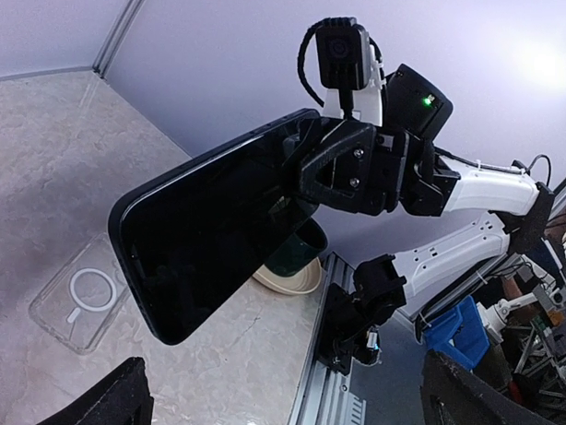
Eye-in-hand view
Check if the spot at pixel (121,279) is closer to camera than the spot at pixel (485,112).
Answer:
Yes
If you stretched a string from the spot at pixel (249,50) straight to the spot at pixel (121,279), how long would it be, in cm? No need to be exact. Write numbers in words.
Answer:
Fifty centimetres
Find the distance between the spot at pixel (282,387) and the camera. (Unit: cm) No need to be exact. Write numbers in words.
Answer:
Thirty-eight centimetres
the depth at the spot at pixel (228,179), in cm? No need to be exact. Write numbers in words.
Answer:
Thirteen centimetres
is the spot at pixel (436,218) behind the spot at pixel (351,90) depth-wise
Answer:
Yes
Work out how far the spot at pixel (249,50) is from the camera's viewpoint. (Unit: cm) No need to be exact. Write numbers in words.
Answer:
Sixty-one centimetres
